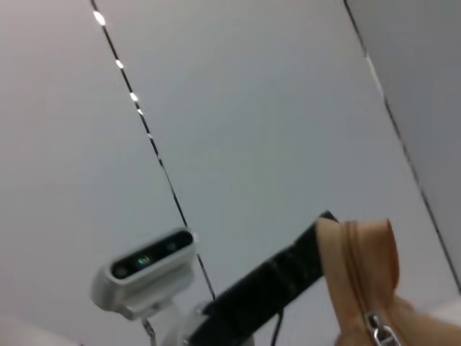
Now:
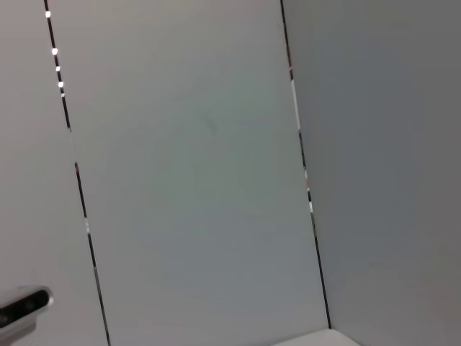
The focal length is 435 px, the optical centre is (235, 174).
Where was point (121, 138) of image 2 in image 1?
[195, 129]
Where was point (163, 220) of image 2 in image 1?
[255, 202]
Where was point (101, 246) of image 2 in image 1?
[202, 239]
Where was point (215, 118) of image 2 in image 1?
[283, 86]
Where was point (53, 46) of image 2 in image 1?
[114, 58]
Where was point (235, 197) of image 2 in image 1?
[322, 162]
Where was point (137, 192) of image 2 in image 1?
[223, 179]
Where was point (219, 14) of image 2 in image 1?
out of view
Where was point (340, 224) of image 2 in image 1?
[447, 163]
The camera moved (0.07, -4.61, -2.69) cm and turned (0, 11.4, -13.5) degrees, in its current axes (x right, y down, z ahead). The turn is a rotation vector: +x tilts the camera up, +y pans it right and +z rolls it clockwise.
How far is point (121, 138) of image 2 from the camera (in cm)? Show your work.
Match in image 1: (195, 129)
Lens distortion: small
Without the rotation = (195, 129) rotated by (0, -11.4, 13.5) degrees = (118, 109)
Disparity in y = 109 − 138 = -29 px
Pixels from centre = 109 − 174 = -65 px
Depth = (focal length × move down − pixels from centre × move ahead) ÷ disparity = (435 × (-4.61) − (-65) × (-2.69)) ÷ (-29) = (-2005.35 − 174.85) ÷ (-29) = -2180.2 ÷ (-29) = 75.2 cm
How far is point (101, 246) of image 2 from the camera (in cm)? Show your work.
Match in image 1: (202, 239)
Lens distortion: small
Without the rotation = (202, 239) rotated by (0, -11.4, 13.5) degrees = (98, 221)
Disparity in y = 221 − 246 = -25 px
Pixels from centre = 221 − 174 = 47 px
Depth = (focal length × move down − pixels from centre × move ahead) ÷ disparity = (435 × (-4.61) − 47 × (-2.69)) ÷ (-25) = (-2005.35 − (-126.43)) ÷ (-25) = -1878.92 ÷ (-25) = 75.2 cm
